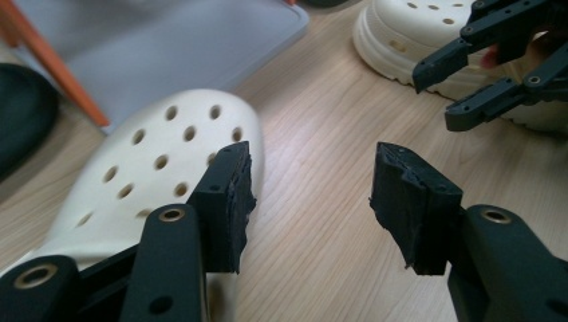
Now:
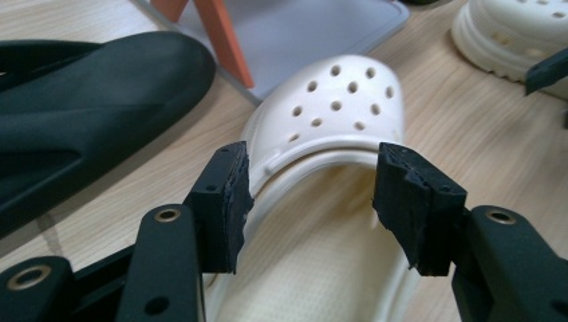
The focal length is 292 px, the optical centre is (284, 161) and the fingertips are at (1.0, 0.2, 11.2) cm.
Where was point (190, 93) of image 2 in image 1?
[19, 139]
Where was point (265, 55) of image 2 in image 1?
[125, 84]
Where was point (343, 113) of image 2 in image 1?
[167, 172]
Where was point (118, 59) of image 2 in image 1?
out of view
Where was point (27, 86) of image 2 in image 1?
out of view
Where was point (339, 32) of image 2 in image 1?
[226, 47]
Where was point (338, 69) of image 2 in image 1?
[175, 110]
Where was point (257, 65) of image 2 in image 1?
[115, 96]
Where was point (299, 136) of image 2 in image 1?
[92, 215]
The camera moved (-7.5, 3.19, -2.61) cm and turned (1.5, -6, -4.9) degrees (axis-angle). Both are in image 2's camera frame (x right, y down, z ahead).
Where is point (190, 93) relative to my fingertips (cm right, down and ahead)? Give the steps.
Match in image 1: (19, 139)
Lens distortion: small
Corrected for the turn = (19, 139) rotated by (-1.5, 6, 4.9) degrees = (73, 129)
Parallax in x = 73 - 190 = -117 px
Pixels from centre = 73 - 284 = -211 px
Depth = (focal length · move right - pixels from centre · move ahead) / parallax = (292 · (-7.5) - (-211) · (-2.61)) / (-117) = (-2190 - 550.71) / (-117) = -2740.71 / (-117) = 23.4 cm
Right of the camera = (x - centre x) · depth / focal length = (190 - 284) · 23.4 / 292 = -7.5 cm
Down from the camera = (y - centre y) · depth / focal length = (93 - 161) · 23.4 / 292 = -5.4 cm
From the fingertips = (right, down, depth) - fingertips = (-7.5, -5.4, 23.4) - (1.0, 0.2, 11.2) = (-8.5, -5.6, 12.2) cm
Would the fingertips close on that exact spot? no
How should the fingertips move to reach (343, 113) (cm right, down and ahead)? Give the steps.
Match in image 1: (167, 172)
Lens distortion: small
Corrected for the turn = (167, 172) rotated by (-1.5, 6, 4.9) degrees = (200, 171)
Parallax in x = 200 - 343 = -143 px
Pixels from centre = 200 - 284 = -84 px
Depth = (focal length · move right - pixels from centre · move ahead) / parallax = (292 · (-7.5) - (-84) · (-2.61)) / (-143) = (-2190 - 219.24) / (-143) = -2409.24 / (-143) = 16.8 cm
Right of the camera = (x - centre x) · depth / focal length = (343 - 284) · 16.8 / 292 = 3.4 cm
Down from the camera = (y - centre y) · depth / focal length = (113 - 161) · 16.8 / 292 = -2.8 cm
From the fingertips = (right, down, depth) - fingertips = (3.4, -2.8, 16.8) - (1.0, 0.2, 11.2) = (2.4, -3.0, 5.6) cm
Would the fingertips close on that exact spot? no
